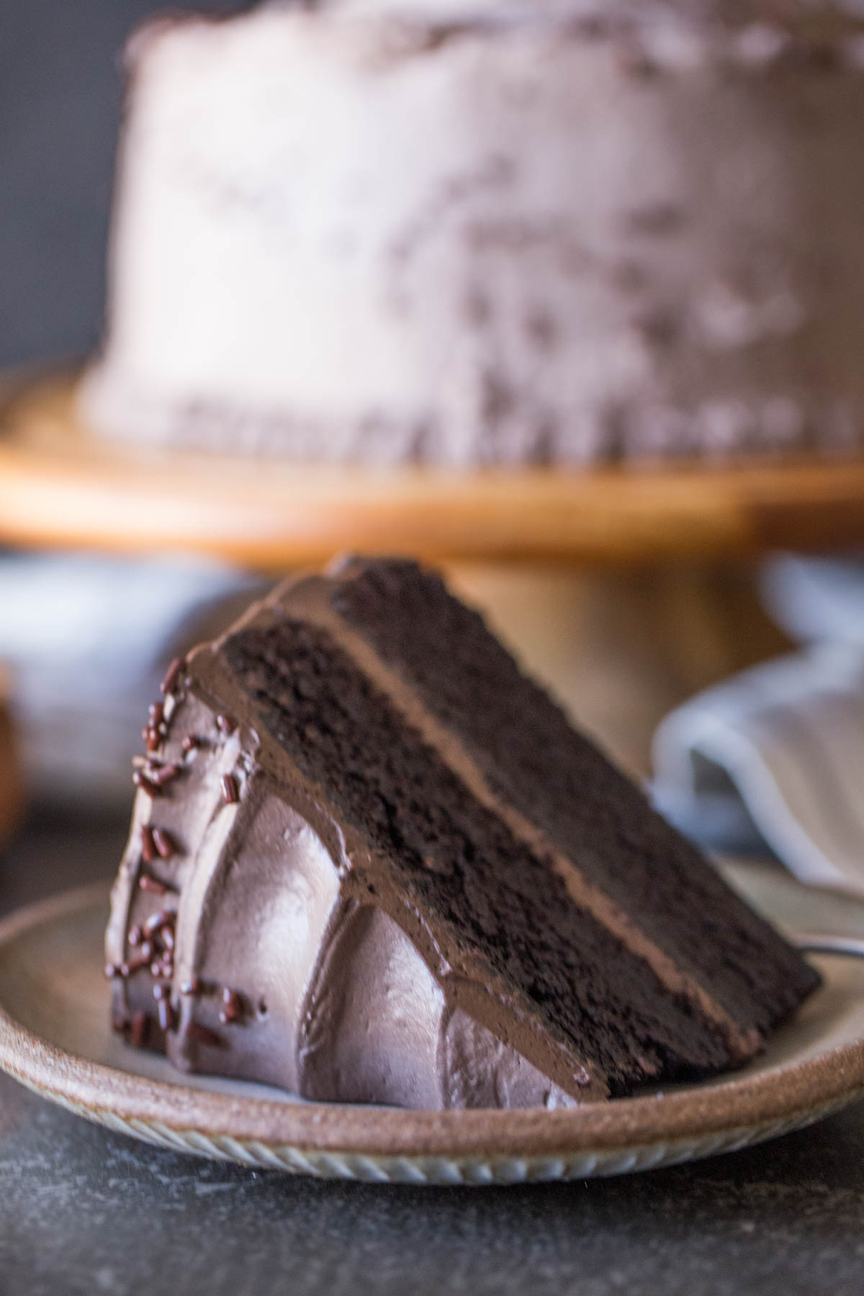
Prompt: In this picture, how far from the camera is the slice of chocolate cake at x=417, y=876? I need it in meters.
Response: ~0.408 m.

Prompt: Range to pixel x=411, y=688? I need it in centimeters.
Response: ~46.2 cm.

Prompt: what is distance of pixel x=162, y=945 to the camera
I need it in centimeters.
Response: ~42.7 cm.

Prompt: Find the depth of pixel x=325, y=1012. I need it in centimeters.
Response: ~40.4 cm.

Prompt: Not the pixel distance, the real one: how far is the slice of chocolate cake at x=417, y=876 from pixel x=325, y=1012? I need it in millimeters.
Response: ~26 mm.

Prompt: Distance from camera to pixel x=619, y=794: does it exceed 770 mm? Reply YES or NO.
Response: NO.

